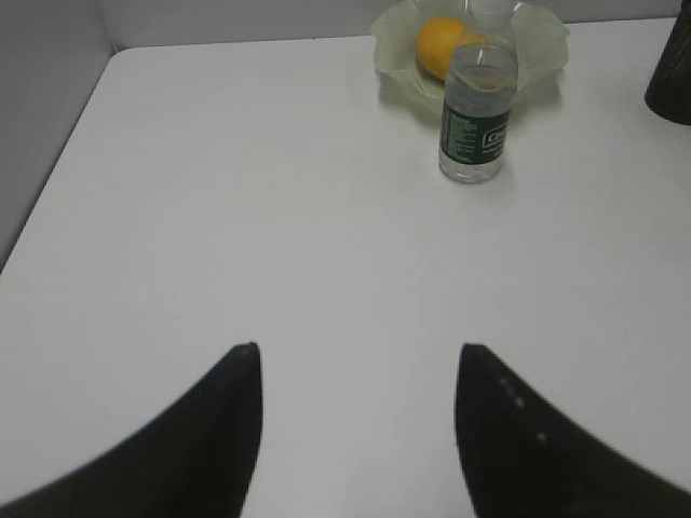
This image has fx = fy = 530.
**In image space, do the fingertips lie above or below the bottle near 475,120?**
below

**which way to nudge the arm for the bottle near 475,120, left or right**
right

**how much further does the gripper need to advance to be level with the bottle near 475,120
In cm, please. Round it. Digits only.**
35

